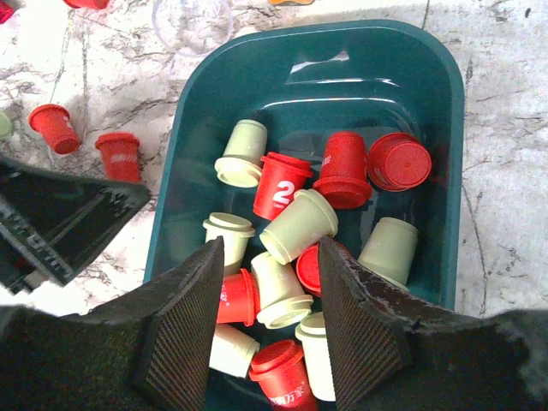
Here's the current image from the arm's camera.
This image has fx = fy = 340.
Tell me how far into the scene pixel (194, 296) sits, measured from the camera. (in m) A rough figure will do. approx. 0.10m
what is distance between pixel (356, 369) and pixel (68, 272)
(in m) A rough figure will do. approx. 0.18m
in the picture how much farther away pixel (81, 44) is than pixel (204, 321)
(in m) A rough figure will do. approx. 0.25m
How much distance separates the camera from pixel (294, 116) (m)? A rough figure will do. approx. 0.25m
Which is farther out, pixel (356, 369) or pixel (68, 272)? pixel (68, 272)
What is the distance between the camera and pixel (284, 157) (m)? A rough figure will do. approx. 0.22m
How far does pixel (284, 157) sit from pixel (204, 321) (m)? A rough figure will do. approx. 0.13m
